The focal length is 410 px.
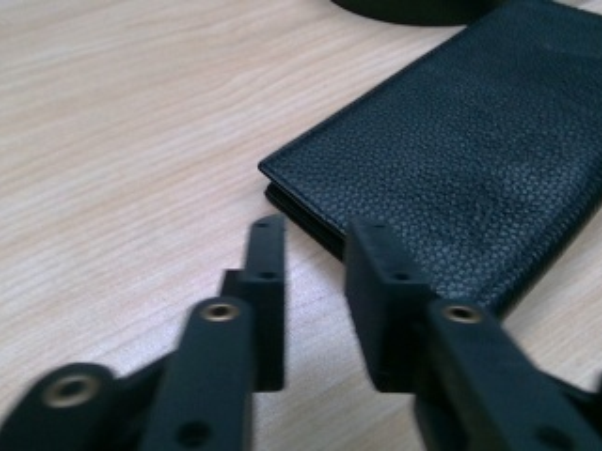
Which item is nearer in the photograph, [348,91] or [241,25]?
[348,91]

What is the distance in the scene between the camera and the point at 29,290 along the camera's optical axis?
13.9cm

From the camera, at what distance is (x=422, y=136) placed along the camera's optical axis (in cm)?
16.4

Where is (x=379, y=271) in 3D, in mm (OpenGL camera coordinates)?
(14, -9, -77)

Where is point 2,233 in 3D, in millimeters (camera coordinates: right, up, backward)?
(-119, -3, -154)

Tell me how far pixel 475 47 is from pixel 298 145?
0.350 feet

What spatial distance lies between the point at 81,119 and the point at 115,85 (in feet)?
0.10

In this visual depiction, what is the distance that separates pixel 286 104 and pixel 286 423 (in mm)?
146

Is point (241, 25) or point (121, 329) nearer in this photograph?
point (121, 329)

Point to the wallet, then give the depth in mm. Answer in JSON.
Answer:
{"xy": [488, 141], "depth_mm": 158}

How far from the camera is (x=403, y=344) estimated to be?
0.08 m

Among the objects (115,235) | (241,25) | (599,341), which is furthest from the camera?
(241,25)

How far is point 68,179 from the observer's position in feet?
0.56

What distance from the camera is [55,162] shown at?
7.05 inches

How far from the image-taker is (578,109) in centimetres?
16.8

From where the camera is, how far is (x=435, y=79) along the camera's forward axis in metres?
0.18

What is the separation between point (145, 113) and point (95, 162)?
0.04m

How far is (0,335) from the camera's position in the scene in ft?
0.42
